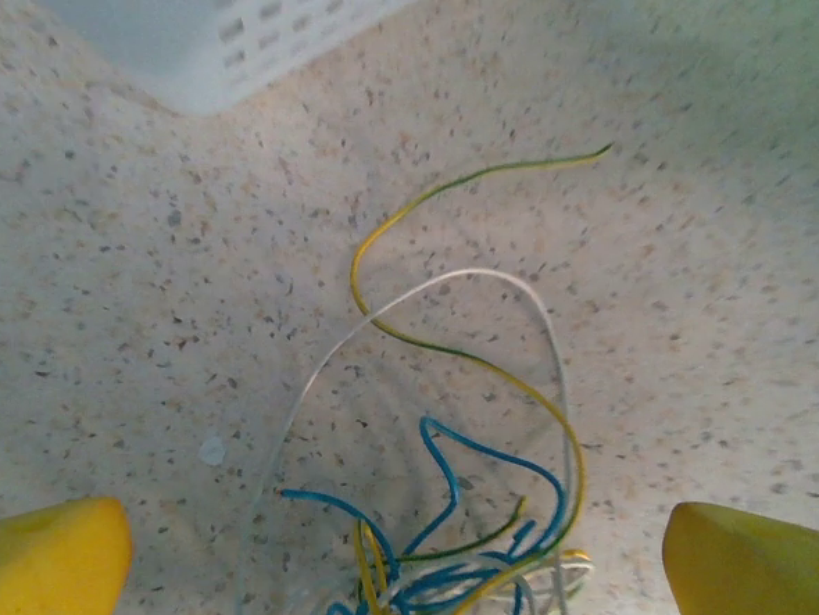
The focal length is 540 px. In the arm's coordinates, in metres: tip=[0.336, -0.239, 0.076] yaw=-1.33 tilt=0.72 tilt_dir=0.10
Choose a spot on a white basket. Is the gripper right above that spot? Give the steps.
White basket: pixel (203, 54)
Going straight down, the gripper lands at: (369, 504)
Error right in the picture: about -0.045 m
Error up in the picture: about 0.108 m
Picture right, in the arm's axes = (cos(yaw), sin(yaw)) = (cos(-1.33), sin(-1.33)) = (0.238, -0.971)
Picture up, in the arm's axes = (-sin(yaw), cos(yaw)) = (0.971, 0.238)
Move = error right * picture right + error up * picture up = -0.045 * (0.238, -0.971) + 0.108 * (0.971, 0.238) = (0.094, 0.069) m
Target = tip + move = (0.336, -0.239) + (0.094, 0.069) = (0.430, -0.170) m
Distance to move = sqrt(0.094^2 + 0.069^2) = 0.117 m
Lined up (within 0.02 m)? 0.117 >= 0.02, so no
